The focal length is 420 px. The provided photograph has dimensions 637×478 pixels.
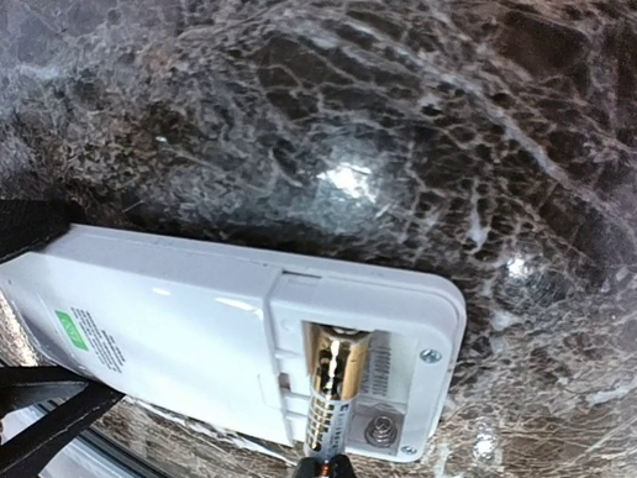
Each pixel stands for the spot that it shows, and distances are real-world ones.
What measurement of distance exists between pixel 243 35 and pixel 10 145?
0.284ft

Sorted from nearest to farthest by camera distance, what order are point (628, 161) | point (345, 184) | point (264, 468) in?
1. point (628, 161)
2. point (345, 184)
3. point (264, 468)

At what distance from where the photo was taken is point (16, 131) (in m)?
0.097

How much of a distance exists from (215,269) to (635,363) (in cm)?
9.3

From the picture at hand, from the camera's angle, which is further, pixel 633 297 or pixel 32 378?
pixel 32 378

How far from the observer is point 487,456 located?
0.105 m

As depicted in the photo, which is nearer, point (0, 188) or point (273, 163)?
point (273, 163)

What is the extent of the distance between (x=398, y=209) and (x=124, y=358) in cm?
8.1

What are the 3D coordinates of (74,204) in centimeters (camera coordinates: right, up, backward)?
(-6.8, 1.0, -10.4)

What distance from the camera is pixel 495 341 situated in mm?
82

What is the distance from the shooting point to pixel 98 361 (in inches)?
4.32

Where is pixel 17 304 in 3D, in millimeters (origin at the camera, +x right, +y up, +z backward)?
(-95, -20, -109)

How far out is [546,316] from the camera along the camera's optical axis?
75mm

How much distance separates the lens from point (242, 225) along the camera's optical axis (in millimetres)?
88

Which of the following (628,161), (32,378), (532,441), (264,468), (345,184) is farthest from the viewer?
(264,468)

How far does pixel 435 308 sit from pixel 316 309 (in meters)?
0.021

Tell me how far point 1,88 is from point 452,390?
0.145 meters

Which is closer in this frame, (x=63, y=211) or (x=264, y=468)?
(x=63, y=211)

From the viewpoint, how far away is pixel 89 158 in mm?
93

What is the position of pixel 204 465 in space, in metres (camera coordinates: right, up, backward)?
(-0.054, -0.106, -0.175)

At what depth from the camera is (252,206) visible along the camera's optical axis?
0.084 meters

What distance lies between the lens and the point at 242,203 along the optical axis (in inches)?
3.34

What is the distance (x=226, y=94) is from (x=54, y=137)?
56mm
